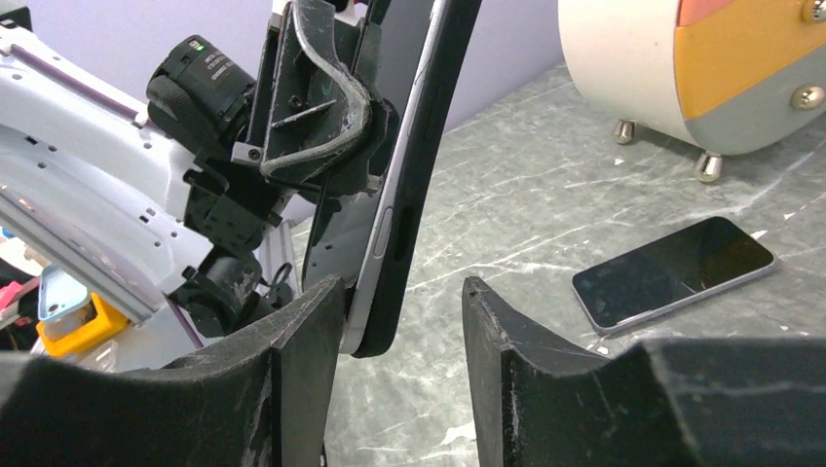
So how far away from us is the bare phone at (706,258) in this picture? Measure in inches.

approx. 13.9 inches

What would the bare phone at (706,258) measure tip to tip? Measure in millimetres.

approx. 148 millimetres

